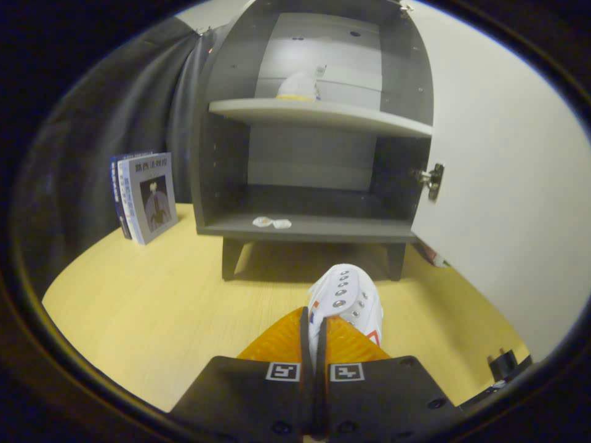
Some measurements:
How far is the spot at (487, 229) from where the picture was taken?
Its depth is about 14.3 centimetres.
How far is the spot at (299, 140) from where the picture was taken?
Its depth is about 49.6 centimetres.
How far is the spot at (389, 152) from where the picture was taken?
Its depth is about 41.1 centimetres.
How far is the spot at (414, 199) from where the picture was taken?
Its depth is about 30.6 centimetres.
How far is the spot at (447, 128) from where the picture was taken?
Its depth is about 19.6 centimetres.
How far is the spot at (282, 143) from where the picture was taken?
Its depth is about 49.8 centimetres.
